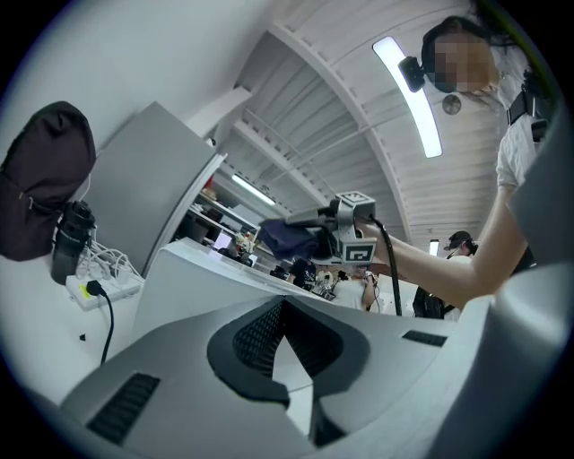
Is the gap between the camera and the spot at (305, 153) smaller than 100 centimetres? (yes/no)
No.

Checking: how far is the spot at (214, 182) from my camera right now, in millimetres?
Around 3437 millimetres.

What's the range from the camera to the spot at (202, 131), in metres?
Around 1.065 metres.

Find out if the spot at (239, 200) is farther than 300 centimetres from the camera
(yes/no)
Yes.

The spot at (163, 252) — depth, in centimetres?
Around 11.8 centimetres.

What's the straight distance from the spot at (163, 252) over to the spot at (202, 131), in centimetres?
Around 155.3 centimetres.

